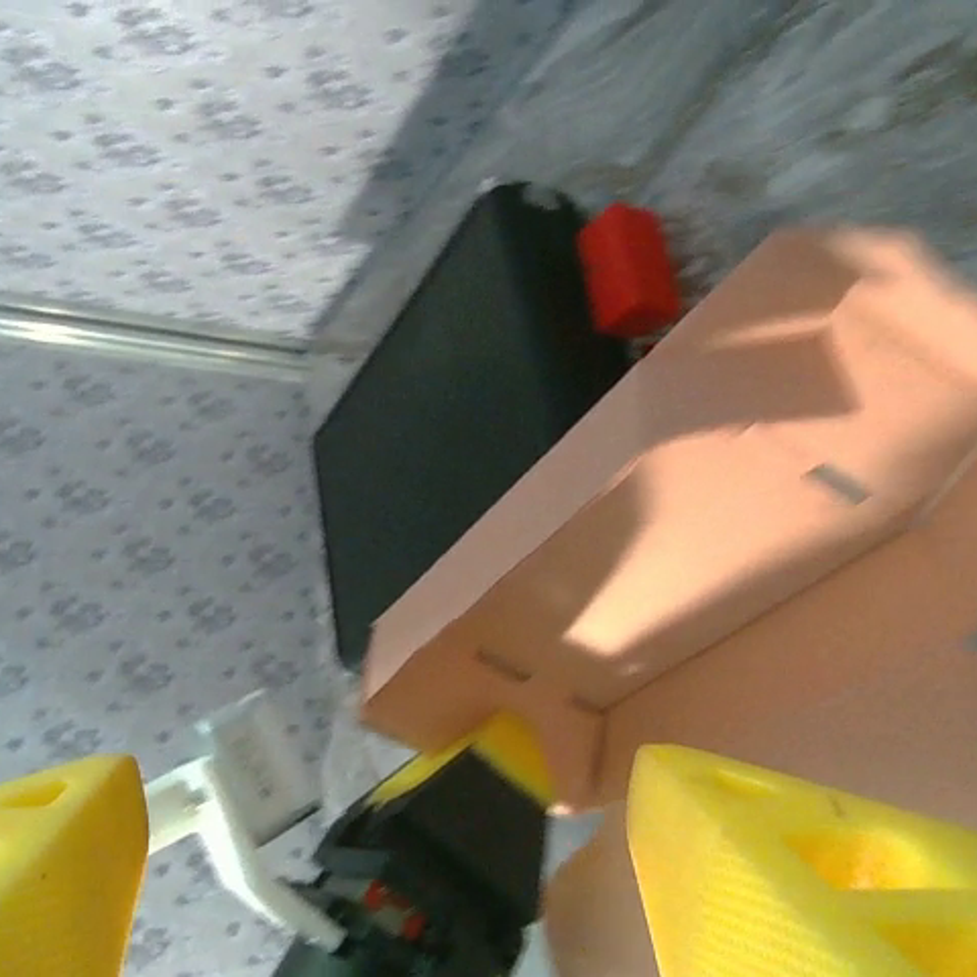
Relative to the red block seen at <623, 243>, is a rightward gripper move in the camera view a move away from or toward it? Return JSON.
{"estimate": "toward"}
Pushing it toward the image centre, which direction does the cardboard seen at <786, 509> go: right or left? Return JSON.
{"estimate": "left"}
